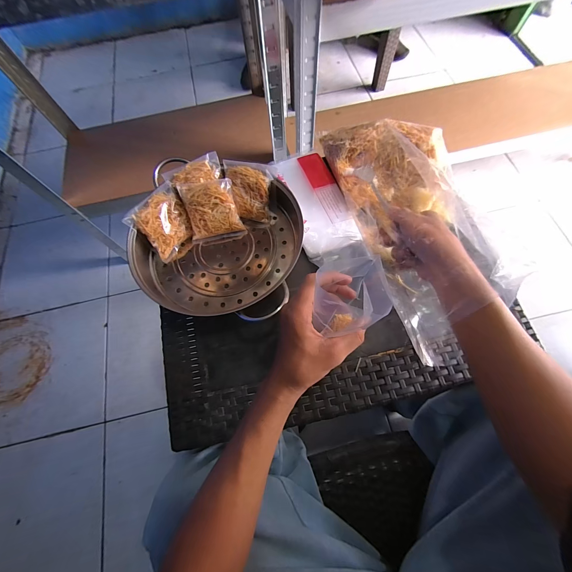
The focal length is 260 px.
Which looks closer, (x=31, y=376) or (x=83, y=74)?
(x=31, y=376)

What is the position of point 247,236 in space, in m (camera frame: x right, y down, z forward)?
(-0.067, -0.087, 0.459)

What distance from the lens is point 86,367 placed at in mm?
865

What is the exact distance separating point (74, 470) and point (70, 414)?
18.4 cm

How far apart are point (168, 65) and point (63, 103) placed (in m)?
0.553

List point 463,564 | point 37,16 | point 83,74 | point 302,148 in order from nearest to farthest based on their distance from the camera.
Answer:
point 463,564 → point 37,16 → point 302,148 → point 83,74

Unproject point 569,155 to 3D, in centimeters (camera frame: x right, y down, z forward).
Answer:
(114.5, -52.8, 106.2)

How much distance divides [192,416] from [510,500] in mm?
399

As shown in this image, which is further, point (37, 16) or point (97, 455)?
point (97, 455)

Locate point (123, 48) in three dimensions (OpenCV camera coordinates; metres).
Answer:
(-0.904, -1.321, 1.462)

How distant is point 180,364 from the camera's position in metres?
0.382

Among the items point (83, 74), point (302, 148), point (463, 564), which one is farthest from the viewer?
point (83, 74)

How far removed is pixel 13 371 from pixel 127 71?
150.9cm

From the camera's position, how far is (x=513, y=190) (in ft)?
3.718

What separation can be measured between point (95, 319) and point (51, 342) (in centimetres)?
15.7

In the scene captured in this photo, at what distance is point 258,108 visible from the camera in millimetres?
767

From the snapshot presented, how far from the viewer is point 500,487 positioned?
0.312 meters

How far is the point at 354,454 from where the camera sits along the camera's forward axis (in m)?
0.458

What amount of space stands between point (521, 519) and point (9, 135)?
78.87 inches

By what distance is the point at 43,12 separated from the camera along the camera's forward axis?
1.206 ft

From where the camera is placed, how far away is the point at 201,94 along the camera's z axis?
1.321 meters

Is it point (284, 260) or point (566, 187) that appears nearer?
point (284, 260)

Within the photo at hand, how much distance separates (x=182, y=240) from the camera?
0.451m
